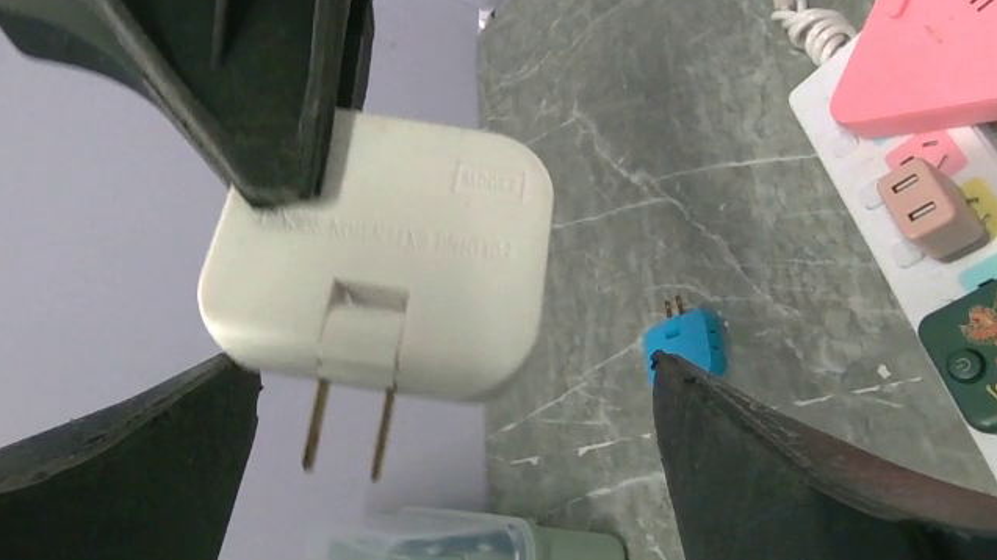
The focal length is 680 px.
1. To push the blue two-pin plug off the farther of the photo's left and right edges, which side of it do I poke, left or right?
right
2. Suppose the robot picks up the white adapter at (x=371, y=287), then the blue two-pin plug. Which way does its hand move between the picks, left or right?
right
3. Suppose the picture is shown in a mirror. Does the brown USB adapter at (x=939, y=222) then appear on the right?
no
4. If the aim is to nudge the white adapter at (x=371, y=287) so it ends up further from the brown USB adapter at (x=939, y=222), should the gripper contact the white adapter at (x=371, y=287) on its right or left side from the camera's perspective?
right
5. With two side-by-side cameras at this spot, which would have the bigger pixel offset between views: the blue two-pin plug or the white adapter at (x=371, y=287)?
the white adapter
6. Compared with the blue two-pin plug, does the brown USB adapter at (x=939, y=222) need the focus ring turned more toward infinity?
no
